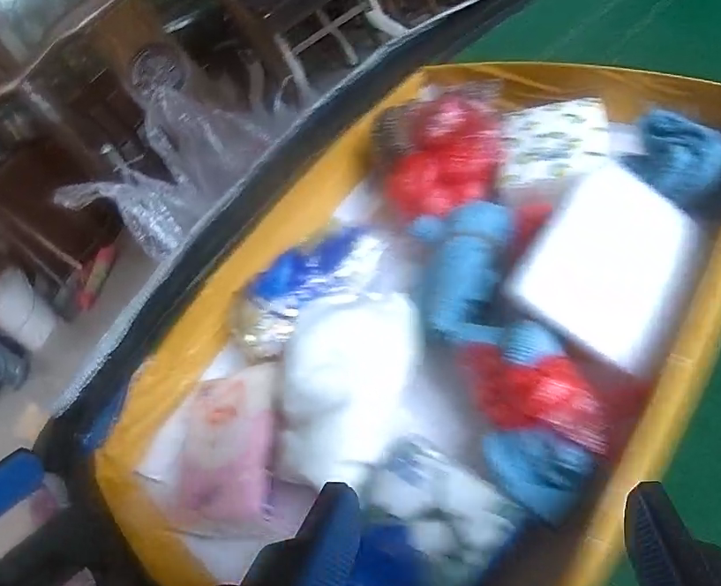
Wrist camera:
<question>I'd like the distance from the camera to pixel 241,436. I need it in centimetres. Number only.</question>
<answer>20.7</answer>
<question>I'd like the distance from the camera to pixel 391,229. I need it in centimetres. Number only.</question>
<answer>26.8</answer>
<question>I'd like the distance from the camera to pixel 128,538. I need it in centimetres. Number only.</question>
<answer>19.8</answer>
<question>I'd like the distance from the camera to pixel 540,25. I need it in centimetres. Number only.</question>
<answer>39.6</answer>
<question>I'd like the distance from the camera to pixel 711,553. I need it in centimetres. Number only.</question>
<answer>6.7</answer>
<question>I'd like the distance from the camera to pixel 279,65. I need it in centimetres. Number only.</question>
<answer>87.1</answer>
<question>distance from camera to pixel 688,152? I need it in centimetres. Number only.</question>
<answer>18.5</answer>
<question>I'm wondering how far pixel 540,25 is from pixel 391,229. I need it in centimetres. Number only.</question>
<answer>26.3</answer>
